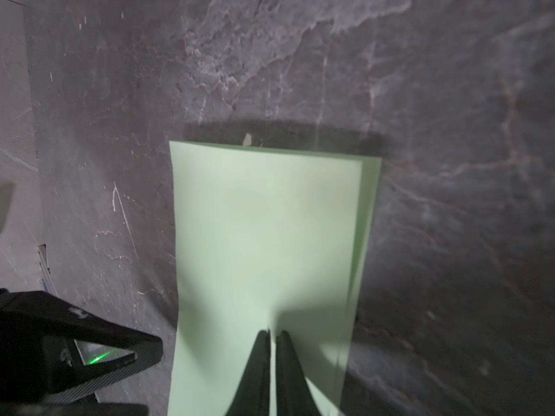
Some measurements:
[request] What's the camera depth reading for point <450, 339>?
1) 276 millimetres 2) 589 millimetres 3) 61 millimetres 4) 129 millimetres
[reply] 3
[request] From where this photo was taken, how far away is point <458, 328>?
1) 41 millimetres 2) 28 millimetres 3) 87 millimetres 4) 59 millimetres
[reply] 4
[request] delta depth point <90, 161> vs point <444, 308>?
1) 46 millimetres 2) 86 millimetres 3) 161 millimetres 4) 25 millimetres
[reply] 3
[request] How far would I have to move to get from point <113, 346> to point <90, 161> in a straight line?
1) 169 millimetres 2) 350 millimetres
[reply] 1
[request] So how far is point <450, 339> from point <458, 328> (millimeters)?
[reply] 4 millimetres
